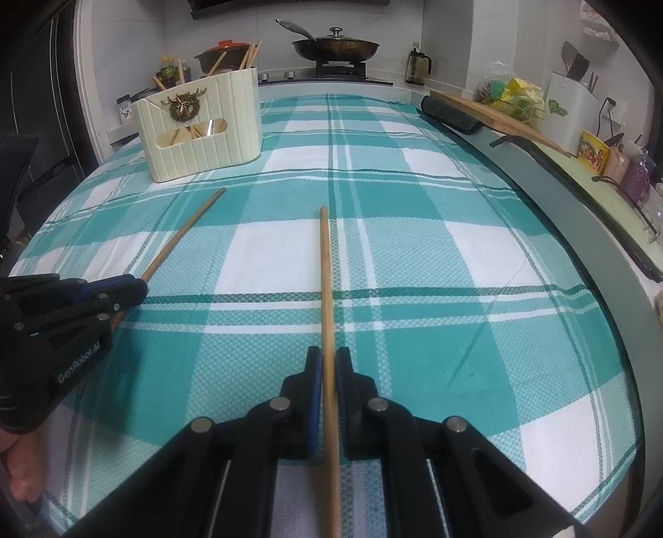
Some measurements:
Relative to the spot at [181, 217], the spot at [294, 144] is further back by eleven centimetres.
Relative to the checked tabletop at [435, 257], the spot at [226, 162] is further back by ten centimetres.
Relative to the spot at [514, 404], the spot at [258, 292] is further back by five centimetres.
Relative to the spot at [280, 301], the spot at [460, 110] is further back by nineteen centimetres.
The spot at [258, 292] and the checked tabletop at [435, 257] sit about twelve centimetres from each other.
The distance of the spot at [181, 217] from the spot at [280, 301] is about fourteen centimetres.
